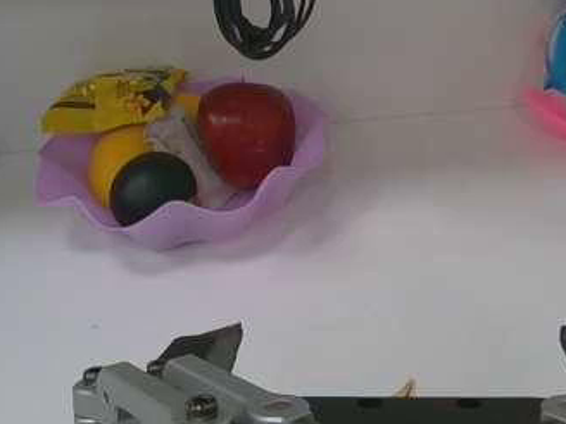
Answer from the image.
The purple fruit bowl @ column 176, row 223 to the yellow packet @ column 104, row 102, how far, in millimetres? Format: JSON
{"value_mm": 137}
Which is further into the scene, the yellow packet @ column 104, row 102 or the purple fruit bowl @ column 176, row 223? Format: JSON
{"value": "yellow packet"}
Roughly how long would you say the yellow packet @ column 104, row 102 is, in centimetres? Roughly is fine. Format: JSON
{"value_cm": 9}
